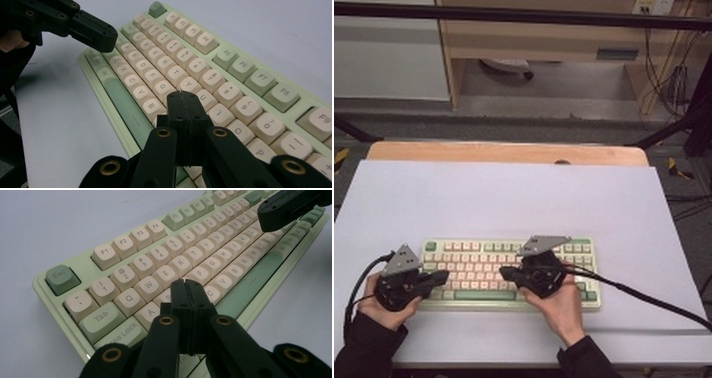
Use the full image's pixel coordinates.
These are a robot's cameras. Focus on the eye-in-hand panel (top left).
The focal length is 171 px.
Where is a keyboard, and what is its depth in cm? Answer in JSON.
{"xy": [243, 73], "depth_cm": 14.3}
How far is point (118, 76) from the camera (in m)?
0.180
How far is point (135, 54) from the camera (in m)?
0.190
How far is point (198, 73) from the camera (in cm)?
15.6
